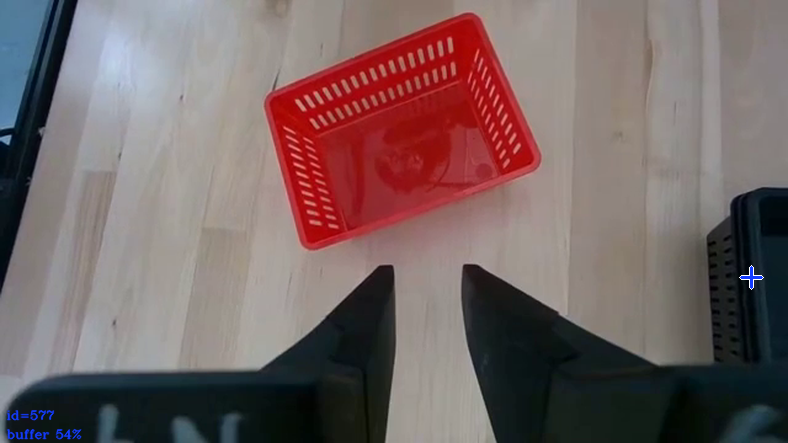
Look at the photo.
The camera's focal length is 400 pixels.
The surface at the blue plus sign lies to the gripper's right.
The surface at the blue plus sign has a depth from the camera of twenty centimetres.
